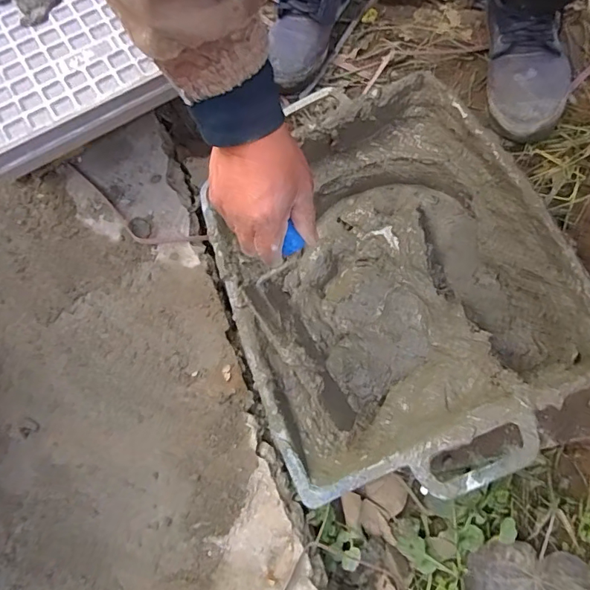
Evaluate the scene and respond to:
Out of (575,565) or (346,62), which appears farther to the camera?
(346,62)

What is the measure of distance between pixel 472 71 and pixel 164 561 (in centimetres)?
71.4

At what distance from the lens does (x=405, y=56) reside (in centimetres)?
65.6

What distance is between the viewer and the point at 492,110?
585mm

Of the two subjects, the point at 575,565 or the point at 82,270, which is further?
the point at 82,270

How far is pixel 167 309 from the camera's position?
586mm

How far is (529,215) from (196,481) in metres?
0.445

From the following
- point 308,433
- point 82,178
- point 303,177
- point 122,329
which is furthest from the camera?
point 82,178

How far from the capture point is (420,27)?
0.671 meters

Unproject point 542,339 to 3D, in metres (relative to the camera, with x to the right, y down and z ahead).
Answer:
(0.269, 0.048, 0.489)

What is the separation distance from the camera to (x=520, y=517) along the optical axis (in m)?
0.516

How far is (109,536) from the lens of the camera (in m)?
0.515

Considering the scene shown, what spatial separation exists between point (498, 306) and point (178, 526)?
0.421 metres

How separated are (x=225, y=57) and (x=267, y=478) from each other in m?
0.405

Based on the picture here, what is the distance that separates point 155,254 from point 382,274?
0.289 metres

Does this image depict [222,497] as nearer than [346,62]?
Yes

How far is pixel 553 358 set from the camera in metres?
0.463

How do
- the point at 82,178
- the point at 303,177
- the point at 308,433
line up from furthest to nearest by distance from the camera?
the point at 82,178
the point at 308,433
the point at 303,177

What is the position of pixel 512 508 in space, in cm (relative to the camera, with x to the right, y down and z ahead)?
(24.6, 23.9, 52.0)

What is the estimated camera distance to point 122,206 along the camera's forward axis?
63.7 centimetres

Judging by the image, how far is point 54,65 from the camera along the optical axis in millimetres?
529

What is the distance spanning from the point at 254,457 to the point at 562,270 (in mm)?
369

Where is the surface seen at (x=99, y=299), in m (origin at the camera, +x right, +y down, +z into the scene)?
(-0.239, 0.004, 0.598)
